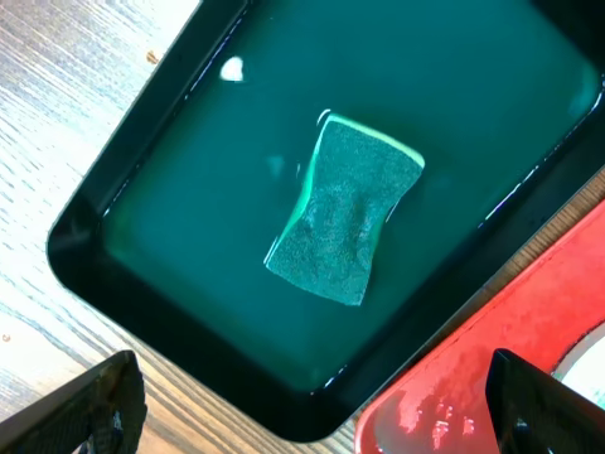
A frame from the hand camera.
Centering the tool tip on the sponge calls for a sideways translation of 1.6 cm to the right.
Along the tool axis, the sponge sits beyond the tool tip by 12.3 cm.
